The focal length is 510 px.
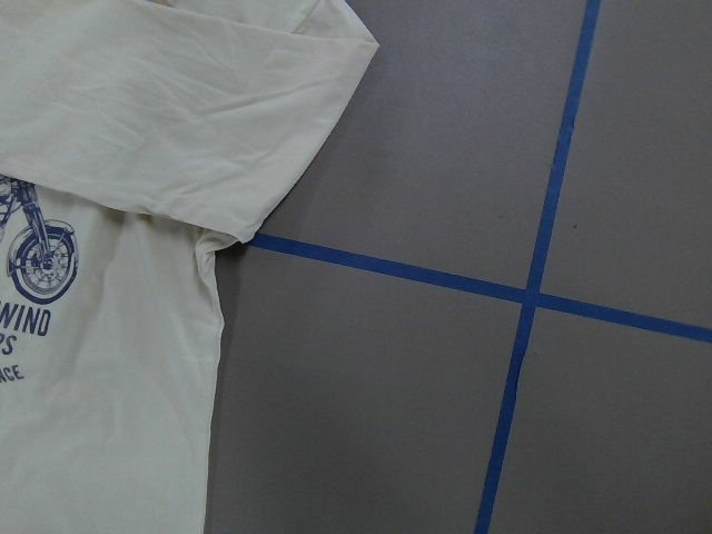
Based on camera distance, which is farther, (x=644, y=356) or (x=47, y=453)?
(x=644, y=356)

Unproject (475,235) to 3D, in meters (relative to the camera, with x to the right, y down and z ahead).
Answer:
(0.083, -0.021, 0.363)

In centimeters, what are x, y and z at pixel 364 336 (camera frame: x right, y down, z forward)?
(0.5, 4.9, 35.6)

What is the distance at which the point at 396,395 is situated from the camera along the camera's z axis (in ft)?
1.174

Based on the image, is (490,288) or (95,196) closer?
(95,196)

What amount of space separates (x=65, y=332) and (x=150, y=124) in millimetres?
147

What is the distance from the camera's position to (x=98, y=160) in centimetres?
33.5

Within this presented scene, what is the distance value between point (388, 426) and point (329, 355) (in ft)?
0.212

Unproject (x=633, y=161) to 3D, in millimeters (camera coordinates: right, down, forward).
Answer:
(200, -75, 372)

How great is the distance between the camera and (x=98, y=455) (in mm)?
339

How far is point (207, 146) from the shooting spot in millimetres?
343

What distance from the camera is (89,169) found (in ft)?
1.092

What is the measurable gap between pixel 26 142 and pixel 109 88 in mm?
64

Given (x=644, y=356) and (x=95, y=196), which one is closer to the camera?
(x=95, y=196)

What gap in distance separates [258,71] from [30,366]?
24.4 centimetres

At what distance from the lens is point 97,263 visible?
1.114 feet

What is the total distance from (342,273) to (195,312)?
0.335 ft

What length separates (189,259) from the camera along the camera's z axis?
34.5cm

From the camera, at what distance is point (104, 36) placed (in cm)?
34.2

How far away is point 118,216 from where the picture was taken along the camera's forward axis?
34.2cm

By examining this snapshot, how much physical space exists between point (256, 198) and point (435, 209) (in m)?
0.123
